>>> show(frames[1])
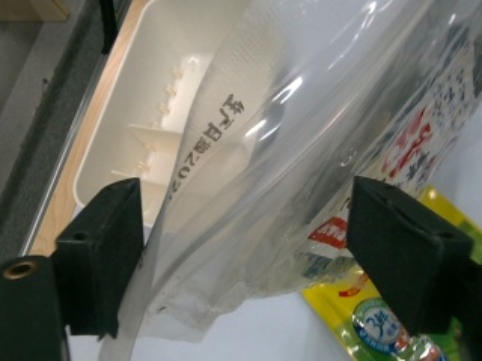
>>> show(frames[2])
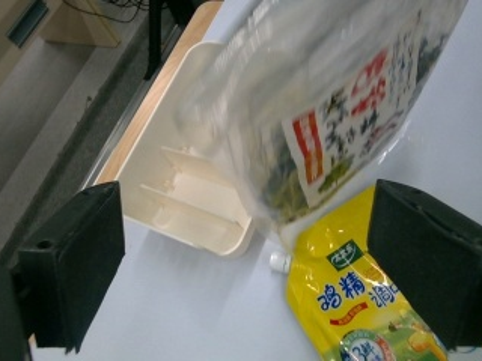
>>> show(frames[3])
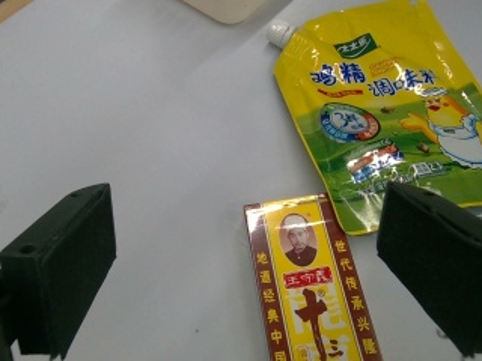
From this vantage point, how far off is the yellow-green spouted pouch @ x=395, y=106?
25.2 centimetres, roughly.
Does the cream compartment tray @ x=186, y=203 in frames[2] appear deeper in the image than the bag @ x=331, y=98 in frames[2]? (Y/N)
Y
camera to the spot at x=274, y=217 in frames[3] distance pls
The depth is 20.7 centimetres.
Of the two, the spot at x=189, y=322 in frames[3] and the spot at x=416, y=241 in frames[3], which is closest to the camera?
It's the spot at x=416, y=241 in frames[3].
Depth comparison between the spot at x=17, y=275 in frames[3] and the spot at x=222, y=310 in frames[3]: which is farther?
the spot at x=222, y=310 in frames[3]
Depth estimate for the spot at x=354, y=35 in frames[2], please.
Its depth is about 15.6 centimetres.
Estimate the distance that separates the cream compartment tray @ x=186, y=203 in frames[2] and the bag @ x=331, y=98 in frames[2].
Straight line: 20.9 centimetres.
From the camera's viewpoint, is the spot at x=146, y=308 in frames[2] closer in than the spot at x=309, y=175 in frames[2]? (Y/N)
N
